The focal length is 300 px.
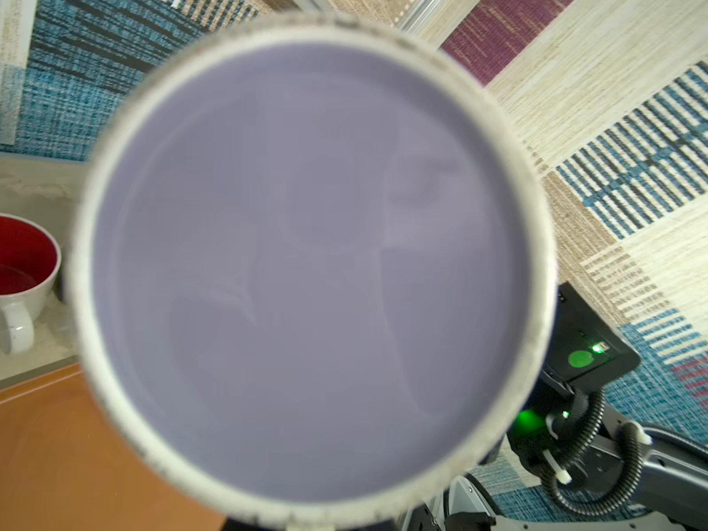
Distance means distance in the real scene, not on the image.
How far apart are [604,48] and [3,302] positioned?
865mm

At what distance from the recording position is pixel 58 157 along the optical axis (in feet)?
1.35

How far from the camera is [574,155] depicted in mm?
580

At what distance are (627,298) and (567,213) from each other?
0.552ft

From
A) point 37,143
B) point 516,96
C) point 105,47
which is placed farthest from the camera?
point 516,96

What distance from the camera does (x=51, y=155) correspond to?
0.40 m

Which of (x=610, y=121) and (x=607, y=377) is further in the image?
(x=610, y=121)

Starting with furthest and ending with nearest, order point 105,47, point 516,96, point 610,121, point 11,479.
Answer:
point 516,96
point 610,121
point 105,47
point 11,479

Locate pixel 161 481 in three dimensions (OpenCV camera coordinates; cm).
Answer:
(-20.3, 21.2, 29.8)

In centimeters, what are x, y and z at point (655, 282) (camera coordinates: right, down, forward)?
(50.4, 2.5, 56.2)

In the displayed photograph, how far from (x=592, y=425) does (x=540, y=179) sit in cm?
47.8

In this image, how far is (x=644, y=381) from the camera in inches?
23.20

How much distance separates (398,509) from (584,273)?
668 mm

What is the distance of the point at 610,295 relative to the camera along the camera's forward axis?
591mm

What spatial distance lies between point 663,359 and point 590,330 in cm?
50.8

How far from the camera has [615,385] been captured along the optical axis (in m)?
0.61

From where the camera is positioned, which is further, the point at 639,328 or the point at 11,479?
the point at 639,328

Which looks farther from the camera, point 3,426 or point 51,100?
point 51,100

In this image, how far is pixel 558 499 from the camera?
0.876ft

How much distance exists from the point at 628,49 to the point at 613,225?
266 mm

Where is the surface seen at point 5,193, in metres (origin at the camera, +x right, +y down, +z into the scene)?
(-0.429, -0.082, 0.319)

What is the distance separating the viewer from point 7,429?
0.23m

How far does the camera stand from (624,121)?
0.55 m
